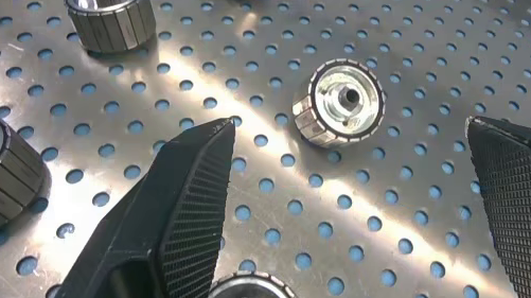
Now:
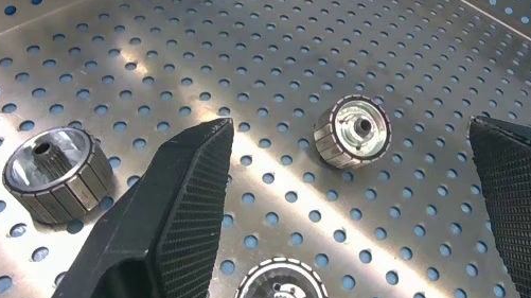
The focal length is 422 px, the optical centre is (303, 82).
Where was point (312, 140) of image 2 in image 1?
[291, 115]
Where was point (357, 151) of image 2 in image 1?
[344, 127]
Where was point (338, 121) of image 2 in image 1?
[320, 92]
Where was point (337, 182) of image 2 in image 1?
[322, 165]
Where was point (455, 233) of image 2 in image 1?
[463, 218]
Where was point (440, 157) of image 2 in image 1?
[444, 127]
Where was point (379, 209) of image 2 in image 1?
[373, 194]
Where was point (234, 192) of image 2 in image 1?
hidden
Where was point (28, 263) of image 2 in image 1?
out of view
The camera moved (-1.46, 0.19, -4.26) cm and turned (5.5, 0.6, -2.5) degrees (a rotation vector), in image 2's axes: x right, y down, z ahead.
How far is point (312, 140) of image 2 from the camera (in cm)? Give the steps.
In image 1: (291, 115)
Lens distortion: small
With the camera's turn undone = (291, 115) rotated by (-5.5, -0.6, 2.5) degrees = (284, 156)
Disparity in x = 284 - 312 = -28 px
Pixels from centre = 284 - 303 = -19 px
Depth = (focal length * move right - pixels from centre * move ahead) / disparity = (422 * (-1.46) - (-19) * (-4.26)) / (-28) = (-616.12 - 80.94) / (-28) = -697.06 / (-28) = 24.9 cm
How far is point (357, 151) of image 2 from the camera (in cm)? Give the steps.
In image 1: (344, 127)
Lens distortion: small
With the camera's turn undone = (344, 127) rotated by (-5.5, -0.6, 2.5) degrees = (337, 170)
Disparity in x = 337 - 357 = -20 px
Pixels from centre = 337 - 303 = 34 px
Depth = (focal length * move right - pixels from centre * move ahead) / disparity = (422 * (-1.46) - 34 * (-4.26)) / (-20) = (-616.12 - (-144.84)) / (-20) = -471.28 / (-20) = 23.6 cm
